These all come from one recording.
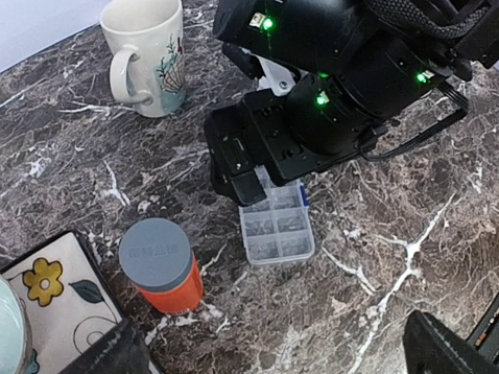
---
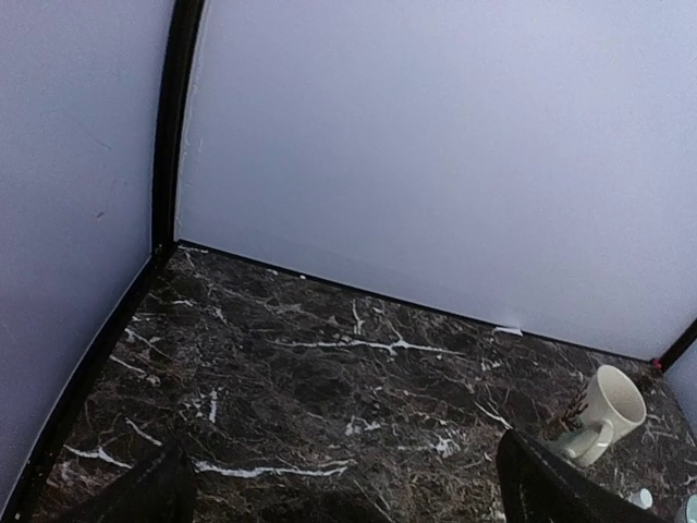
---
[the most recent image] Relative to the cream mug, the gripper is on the left.
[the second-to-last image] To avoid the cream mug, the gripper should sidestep right.
